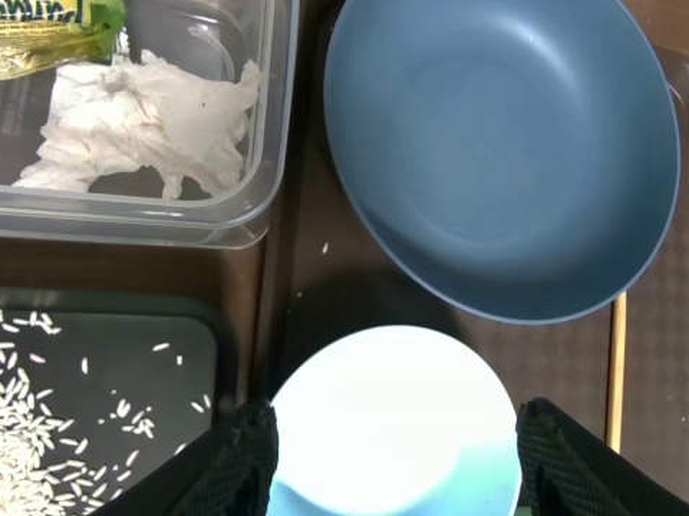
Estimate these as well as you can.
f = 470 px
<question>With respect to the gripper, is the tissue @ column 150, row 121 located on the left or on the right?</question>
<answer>I'm going with left.</answer>
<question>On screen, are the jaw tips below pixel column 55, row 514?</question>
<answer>No.</answer>
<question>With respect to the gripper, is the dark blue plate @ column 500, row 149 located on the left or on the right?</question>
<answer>I'm going with right.</answer>
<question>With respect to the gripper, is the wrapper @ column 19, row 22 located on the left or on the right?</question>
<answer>I'm going with left.</answer>
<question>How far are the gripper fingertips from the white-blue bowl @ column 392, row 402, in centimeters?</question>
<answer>Around 14.8 centimeters, I'd say.</answer>
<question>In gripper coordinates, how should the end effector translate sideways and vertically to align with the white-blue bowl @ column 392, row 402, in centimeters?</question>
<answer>You'd move 0.1 centimeters to the left and 9.8 centimeters down.</answer>
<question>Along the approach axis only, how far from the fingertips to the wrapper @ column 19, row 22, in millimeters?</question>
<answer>Approximately 132 millimeters.</answer>
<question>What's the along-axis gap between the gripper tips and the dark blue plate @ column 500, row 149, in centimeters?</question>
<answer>Roughly 20.7 centimeters.</answer>
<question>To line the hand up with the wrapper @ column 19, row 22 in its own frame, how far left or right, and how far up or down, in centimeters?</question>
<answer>The sideways and vertical offset from the gripper's axis to the wrapper @ column 19, row 22 is 14.7 centimeters to the left and 7.6 centimeters up.</answer>
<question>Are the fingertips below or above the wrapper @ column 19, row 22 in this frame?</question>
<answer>In the frame, the fingertips are below the wrapper @ column 19, row 22.</answer>
